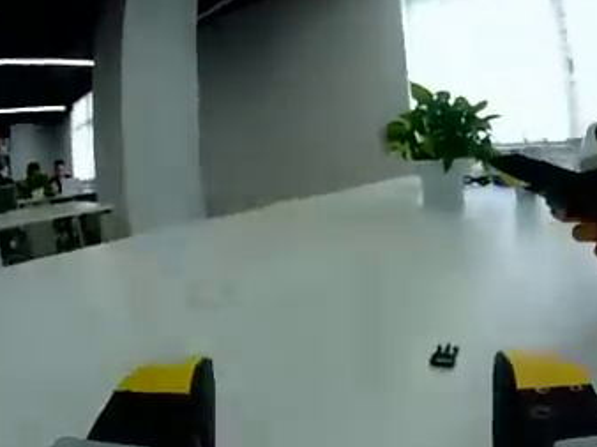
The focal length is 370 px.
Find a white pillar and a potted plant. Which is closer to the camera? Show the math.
White pillar: pixel (147, 152), depth ≈ 274.3 cm
Potted plant: pixel (442, 135), depth ≈ 110.6 cm
Comparison: 110.6 < 274.3
Closer to the camera: potted plant
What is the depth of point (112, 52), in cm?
258.7
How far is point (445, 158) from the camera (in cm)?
107.1
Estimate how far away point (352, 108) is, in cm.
285.4
